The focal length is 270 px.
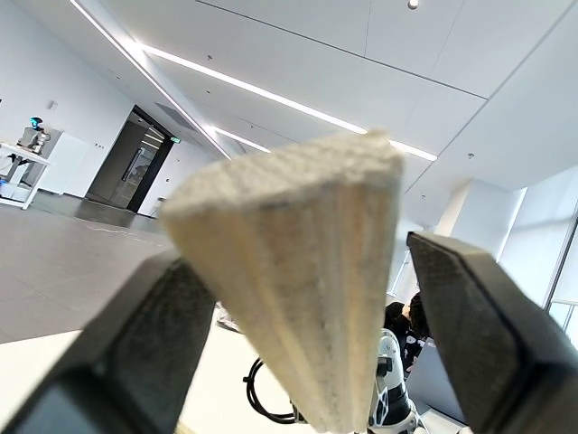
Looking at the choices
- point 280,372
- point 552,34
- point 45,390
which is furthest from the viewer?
point 552,34

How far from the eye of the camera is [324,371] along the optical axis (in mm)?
81

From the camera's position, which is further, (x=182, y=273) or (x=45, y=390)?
(x=182, y=273)

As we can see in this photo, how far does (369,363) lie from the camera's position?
0.086 m

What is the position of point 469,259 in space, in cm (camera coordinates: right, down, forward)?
(3.9, 0.7, 6.6)

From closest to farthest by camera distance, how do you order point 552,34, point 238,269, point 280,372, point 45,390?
point 45,390 < point 238,269 < point 280,372 < point 552,34

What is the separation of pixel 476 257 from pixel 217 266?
2.41 inches

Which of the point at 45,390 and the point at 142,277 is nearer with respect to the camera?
the point at 45,390

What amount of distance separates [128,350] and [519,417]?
0.072m

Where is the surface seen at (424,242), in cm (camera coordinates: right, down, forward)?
(3.6, 0.4, 8.1)

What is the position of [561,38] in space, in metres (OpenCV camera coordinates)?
(1.545, -1.164, 1.582)

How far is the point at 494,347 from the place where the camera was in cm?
5.3

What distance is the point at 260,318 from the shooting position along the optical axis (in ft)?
0.229

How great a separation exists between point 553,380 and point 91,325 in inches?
3.08

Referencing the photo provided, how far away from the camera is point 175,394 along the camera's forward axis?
60mm

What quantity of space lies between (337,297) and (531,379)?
3.7 cm

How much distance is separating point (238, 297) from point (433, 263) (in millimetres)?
54

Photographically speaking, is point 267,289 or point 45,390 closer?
point 45,390

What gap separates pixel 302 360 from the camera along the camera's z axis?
0.255 ft

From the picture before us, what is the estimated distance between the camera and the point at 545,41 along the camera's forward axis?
1.644m

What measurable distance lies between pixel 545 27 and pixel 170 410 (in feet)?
8.020

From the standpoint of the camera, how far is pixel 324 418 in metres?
0.102

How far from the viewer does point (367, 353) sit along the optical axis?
8.1 cm
